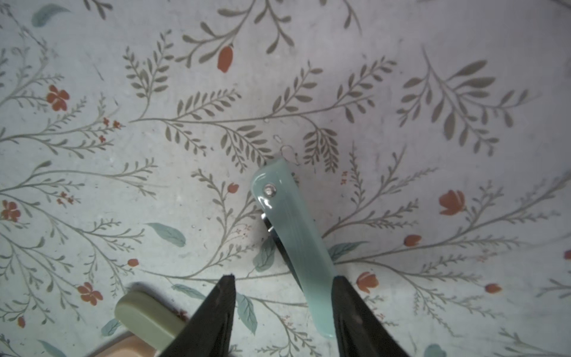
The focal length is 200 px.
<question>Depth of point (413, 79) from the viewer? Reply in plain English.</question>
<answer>Somewhere near 0.090 metres.</answer>
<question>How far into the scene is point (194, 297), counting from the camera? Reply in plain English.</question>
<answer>It's 0.131 metres away.</answer>
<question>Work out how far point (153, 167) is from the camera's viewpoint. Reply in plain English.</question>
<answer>It's 0.116 metres away.</answer>
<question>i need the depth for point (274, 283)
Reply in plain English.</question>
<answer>The camera is 0.121 metres from point (274, 283).</answer>
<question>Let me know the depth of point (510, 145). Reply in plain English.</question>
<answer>Maybe 0.090 metres.</answer>
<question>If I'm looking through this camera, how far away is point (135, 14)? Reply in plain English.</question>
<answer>Somewhere near 0.101 metres.</answer>
